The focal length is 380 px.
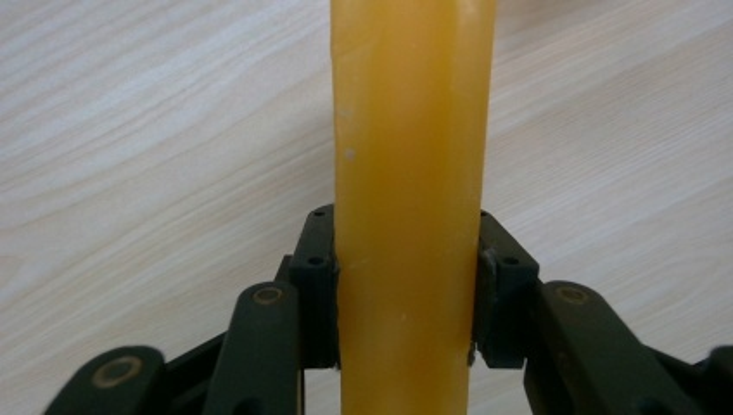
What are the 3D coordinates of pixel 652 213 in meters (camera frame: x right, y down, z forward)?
(0.163, 0.003, 0.212)

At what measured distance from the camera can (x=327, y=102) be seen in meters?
0.18

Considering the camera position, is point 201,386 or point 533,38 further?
point 533,38

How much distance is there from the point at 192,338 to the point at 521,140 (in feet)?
0.66

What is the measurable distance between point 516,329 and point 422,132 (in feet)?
0.15

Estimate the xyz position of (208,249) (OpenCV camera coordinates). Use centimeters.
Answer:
(-8.1, 2.1, 19.0)

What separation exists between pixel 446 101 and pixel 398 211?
2.3cm

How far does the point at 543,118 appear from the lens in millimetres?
193

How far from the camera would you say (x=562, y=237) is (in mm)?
210

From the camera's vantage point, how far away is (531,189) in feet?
0.66

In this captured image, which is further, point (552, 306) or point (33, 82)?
point (33, 82)

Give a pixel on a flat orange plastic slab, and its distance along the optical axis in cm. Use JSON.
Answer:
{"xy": [412, 173], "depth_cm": 7.2}

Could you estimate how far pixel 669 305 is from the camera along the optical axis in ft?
0.75

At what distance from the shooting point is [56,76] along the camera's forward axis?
165 millimetres

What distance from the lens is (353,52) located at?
7.0 centimetres

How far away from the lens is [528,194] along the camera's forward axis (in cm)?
20.1

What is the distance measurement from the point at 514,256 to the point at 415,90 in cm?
3.9

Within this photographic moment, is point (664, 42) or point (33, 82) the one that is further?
point (664, 42)
